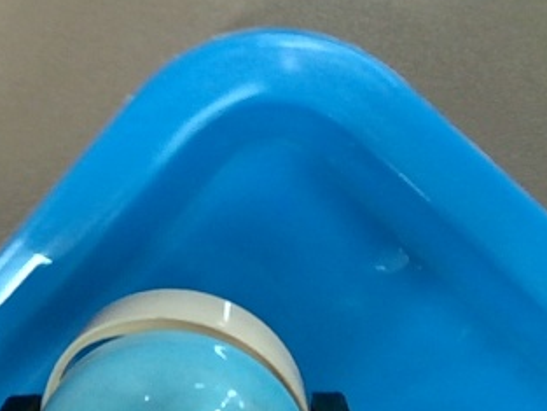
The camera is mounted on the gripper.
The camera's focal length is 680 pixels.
how far away is the spot at (350, 32) from the camera in this shot
A. 16.4 centimetres
B. 10.0 centimetres
Answer:
A
Please report the distance between the lens and the spot at (477, 324).
A. 25.4 centimetres
B. 17.5 centimetres
Answer:
B
How distant is the spot at (11, 270) from the spot at (187, 7)?
A. 4.7 centimetres
B. 7.5 centimetres
C. 1.8 centimetres
D. 2.9 centimetres
Answer:
B
What's the camera's distance to the spot at (11, 270)?
A. 42.8 centimetres
B. 24.2 centimetres
C. 13.7 centimetres
D. 7.7 centimetres
Answer:
C
what's the real distance the spot at (477, 324) to the spot at (11, 229)
A. 12.2 centimetres
B. 19.5 centimetres
Answer:
A
Pick the farther one: the spot at (11, 229) or the spot at (259, 396).
A. the spot at (259, 396)
B. the spot at (11, 229)
Answer:
B
